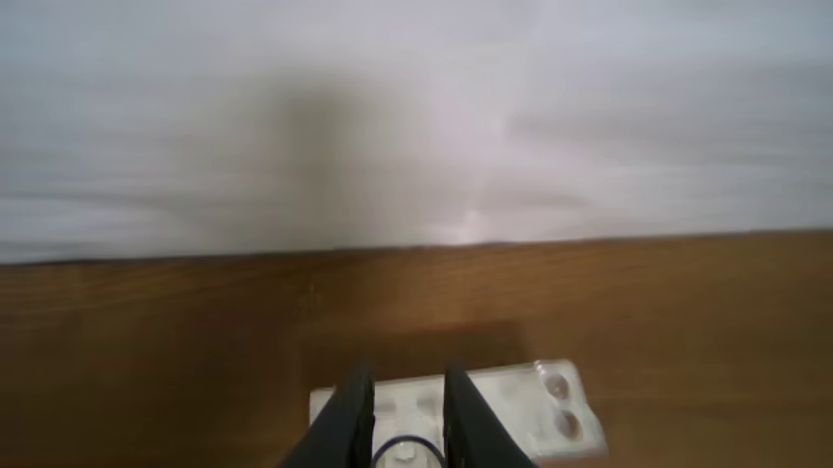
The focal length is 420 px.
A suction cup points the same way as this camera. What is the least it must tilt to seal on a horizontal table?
31 degrees
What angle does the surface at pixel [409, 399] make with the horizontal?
3 degrees
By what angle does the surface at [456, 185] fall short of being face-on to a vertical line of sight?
88 degrees
